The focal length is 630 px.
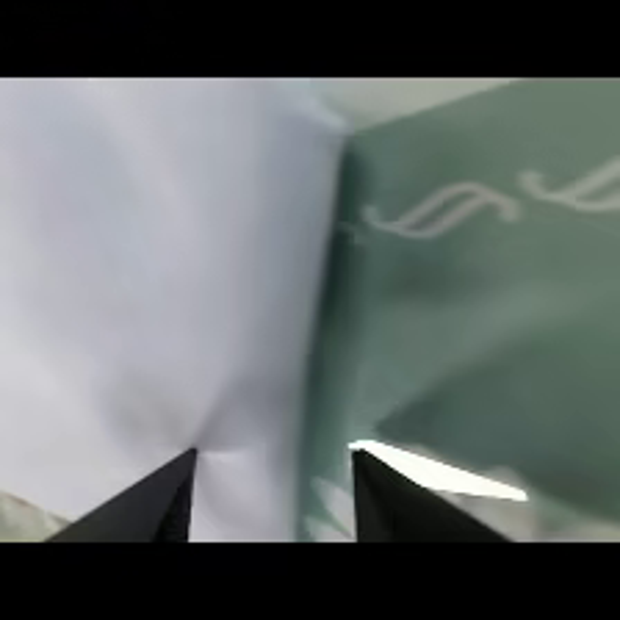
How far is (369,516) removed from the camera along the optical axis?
175 millimetres

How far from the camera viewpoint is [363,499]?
17.7 cm

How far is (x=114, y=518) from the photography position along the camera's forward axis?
140 mm

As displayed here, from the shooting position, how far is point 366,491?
0.174 m

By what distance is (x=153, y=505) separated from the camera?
15.0cm

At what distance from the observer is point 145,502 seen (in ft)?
0.493

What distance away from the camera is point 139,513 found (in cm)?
14.4

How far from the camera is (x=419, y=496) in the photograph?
0.503 feet

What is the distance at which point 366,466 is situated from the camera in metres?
0.177
